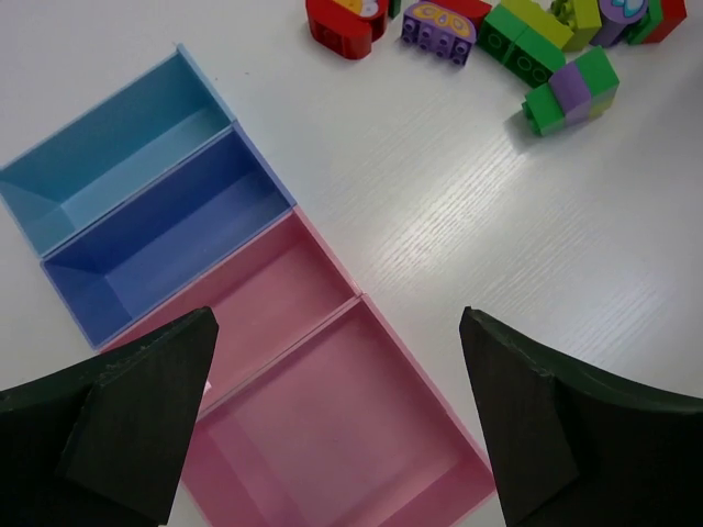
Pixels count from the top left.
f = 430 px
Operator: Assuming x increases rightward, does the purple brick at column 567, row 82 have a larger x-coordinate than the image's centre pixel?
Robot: Yes
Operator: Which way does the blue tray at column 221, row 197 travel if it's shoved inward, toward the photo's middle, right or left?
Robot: Right
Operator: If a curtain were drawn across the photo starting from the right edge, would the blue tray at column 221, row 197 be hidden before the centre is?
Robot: No
